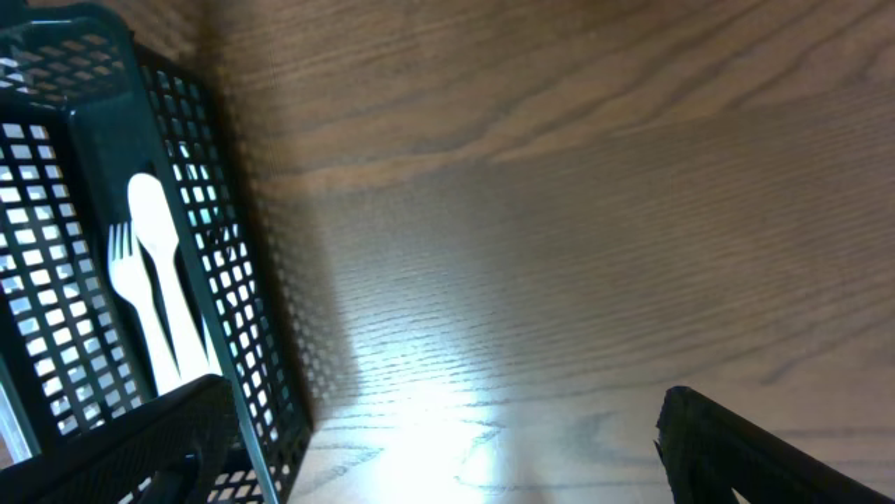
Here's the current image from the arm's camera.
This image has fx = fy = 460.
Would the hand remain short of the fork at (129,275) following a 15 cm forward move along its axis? Yes.
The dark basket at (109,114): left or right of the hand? Left.
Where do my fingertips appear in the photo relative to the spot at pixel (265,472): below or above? Above.
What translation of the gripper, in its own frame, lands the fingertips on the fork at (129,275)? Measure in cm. 21 cm left / 7 cm down / 19 cm forward.
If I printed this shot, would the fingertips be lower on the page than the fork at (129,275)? Yes.
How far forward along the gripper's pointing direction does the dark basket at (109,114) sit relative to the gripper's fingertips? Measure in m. Approx. 0.23 m.
